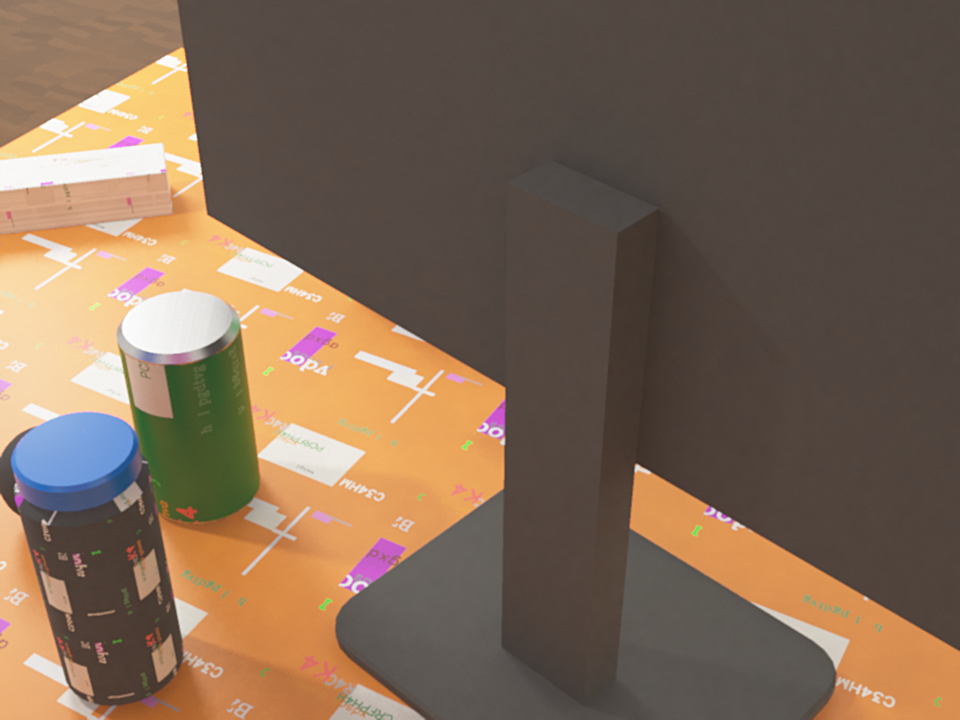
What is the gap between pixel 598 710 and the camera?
2.166 ft

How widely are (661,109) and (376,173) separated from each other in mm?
181

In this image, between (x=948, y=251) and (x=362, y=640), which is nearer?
(x=948, y=251)

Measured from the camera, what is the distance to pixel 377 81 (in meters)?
0.60

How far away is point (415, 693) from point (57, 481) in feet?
0.67

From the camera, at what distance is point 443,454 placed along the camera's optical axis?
82.8 cm

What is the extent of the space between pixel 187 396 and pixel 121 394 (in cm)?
17.4

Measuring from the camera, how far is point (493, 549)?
0.75m

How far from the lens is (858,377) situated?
0.48m

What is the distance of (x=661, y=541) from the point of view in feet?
2.52

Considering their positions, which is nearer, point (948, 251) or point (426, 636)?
point (948, 251)

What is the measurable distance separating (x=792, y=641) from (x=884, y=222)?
1.026ft

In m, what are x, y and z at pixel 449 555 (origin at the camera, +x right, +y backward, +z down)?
(-0.017, -0.745, 0.107)

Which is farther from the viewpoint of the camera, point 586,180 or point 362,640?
point 362,640

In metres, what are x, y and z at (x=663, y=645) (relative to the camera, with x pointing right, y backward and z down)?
(0.094, -0.693, 0.146)

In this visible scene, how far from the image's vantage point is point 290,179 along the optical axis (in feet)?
2.26

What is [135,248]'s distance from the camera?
1016 millimetres

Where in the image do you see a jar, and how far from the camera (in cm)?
[99,556], 60.8 cm
